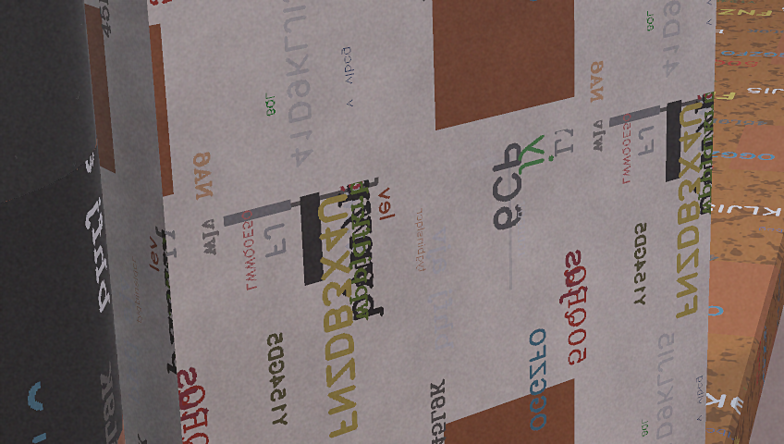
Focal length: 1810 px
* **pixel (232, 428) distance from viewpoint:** 395 mm
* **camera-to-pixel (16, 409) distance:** 327 mm
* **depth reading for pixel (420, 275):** 415 mm
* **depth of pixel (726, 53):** 1016 mm
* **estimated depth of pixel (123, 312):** 398 mm
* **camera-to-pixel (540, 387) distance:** 448 mm
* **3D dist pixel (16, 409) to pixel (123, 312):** 72 mm
